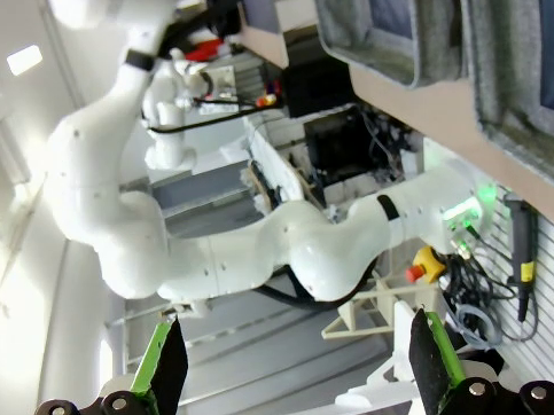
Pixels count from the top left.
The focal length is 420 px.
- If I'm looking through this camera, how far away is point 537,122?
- about 38.2 cm
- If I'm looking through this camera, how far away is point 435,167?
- about 82.9 cm
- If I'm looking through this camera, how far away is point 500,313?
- about 80.3 cm
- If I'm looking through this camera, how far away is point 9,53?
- about 323.6 cm
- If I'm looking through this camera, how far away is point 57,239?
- about 320.3 cm
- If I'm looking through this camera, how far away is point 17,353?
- about 197.3 cm
